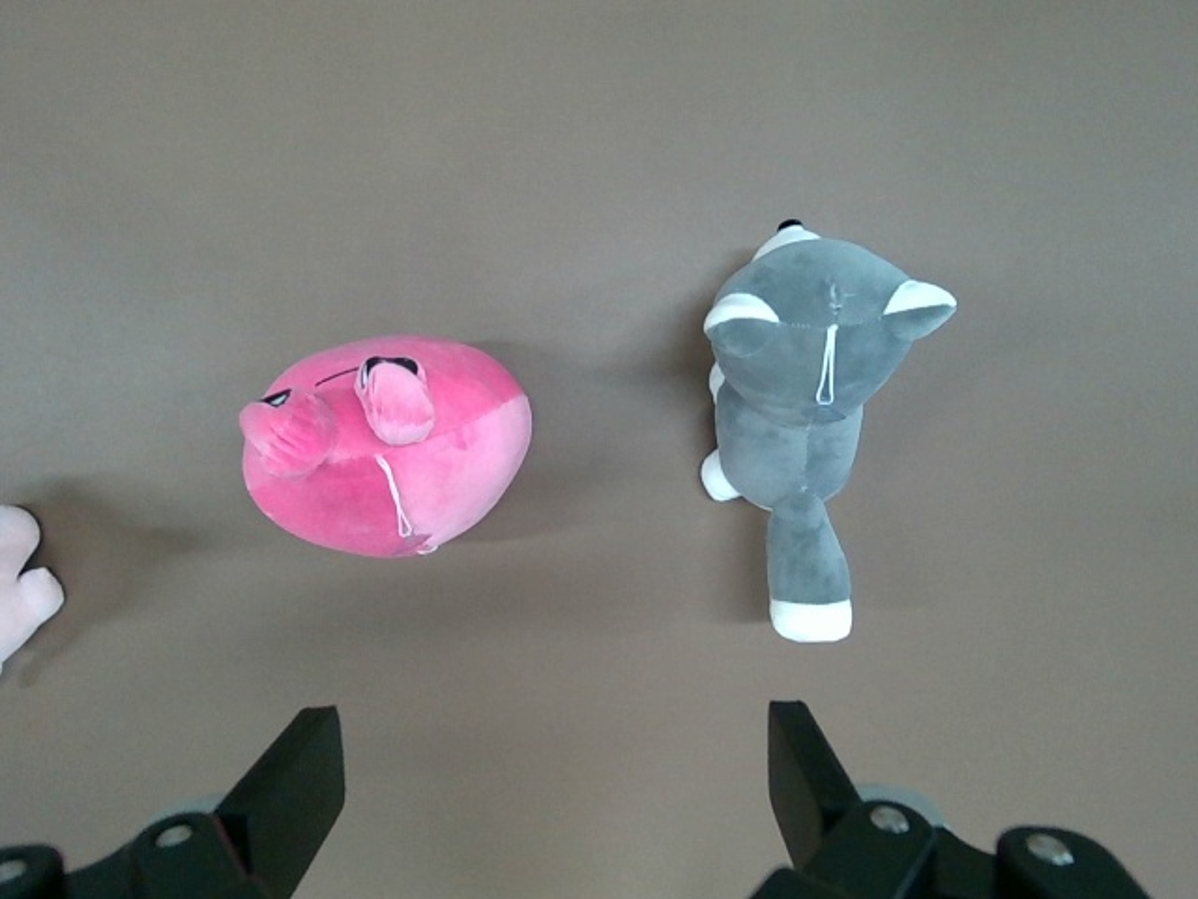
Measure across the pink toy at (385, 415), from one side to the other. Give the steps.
True size: about 13.6 cm
Edges: (385, 338), (385, 555)
Size in pixels = 555 - 338 = 217 px
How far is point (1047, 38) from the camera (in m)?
0.530
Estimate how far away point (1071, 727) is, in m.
0.591
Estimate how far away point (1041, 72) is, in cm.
53.3
